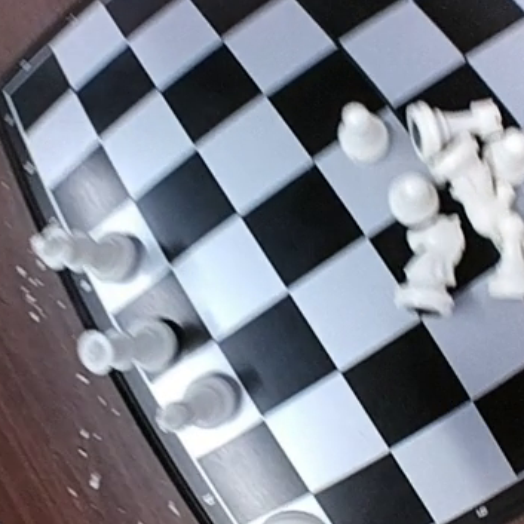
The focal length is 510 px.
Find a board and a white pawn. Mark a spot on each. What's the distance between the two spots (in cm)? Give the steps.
Board: at (171, 116), depth: about 18.0 cm
White pawn: at (361, 134), depth: about 15.1 cm
Difference in the image plane: about 6.9 cm
Depth difference = 18.0 - 15.1 = 2.9 cm
Total distance = sqrt(difference in the image plane^2 + depth difference^2) = sqrt(6.9^2 + 2.9^2) = 7.5 cm
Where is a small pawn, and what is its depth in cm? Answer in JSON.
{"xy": [210, 403], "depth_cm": 16.3}
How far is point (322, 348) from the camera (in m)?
0.165
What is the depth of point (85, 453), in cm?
21.1
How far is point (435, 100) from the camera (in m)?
0.155
